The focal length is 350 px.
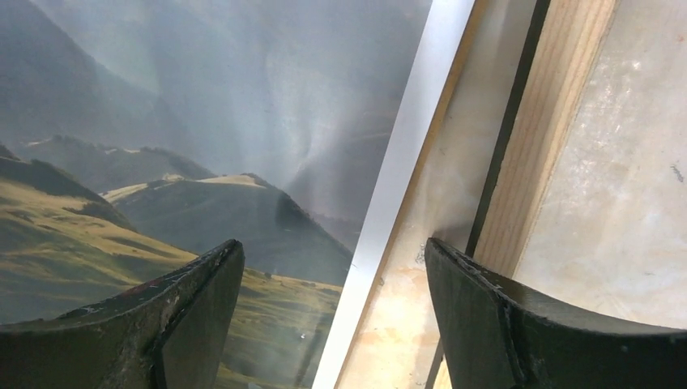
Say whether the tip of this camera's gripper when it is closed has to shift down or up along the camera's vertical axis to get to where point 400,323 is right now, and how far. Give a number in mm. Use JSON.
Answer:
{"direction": "down", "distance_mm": 42}

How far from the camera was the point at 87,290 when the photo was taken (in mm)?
240

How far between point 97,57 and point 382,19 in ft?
0.43

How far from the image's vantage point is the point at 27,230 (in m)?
0.23

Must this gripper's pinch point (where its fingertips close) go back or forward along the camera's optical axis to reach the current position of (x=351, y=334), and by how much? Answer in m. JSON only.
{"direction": "forward", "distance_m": 0.035}

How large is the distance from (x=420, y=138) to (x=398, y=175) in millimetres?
17

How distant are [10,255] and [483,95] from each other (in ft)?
1.06

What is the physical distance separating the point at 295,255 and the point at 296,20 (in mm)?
104

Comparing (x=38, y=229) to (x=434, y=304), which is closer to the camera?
(x=434, y=304)

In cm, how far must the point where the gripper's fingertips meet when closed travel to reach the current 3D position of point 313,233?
1.8

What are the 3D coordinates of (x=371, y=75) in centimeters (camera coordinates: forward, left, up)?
(12.5, -1.0, 4.3)

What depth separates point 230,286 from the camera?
13.0cm

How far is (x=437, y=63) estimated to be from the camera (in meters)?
0.12

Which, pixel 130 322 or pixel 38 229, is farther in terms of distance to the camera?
pixel 38 229

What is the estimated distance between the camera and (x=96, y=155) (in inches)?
7.17

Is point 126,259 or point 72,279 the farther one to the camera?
point 72,279

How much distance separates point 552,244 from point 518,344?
0.245 feet

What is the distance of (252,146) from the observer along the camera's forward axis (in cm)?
15.2

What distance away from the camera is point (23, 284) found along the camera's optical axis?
0.26 m

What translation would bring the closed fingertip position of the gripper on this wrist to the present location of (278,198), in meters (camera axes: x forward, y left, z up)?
(0.011, 0.026, 0.020)

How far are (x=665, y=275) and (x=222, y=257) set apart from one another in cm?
15.8

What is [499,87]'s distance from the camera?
11.4cm

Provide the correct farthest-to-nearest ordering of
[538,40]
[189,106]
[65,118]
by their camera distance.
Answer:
[65,118] > [189,106] > [538,40]

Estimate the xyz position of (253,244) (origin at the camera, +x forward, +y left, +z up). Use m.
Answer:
(0.176, 0.046, -0.024)

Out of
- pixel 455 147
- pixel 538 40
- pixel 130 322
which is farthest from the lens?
pixel 455 147

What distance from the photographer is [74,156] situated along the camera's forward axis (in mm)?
188

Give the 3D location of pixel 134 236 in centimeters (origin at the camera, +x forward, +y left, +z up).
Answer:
(20.1, 12.1, -2.3)
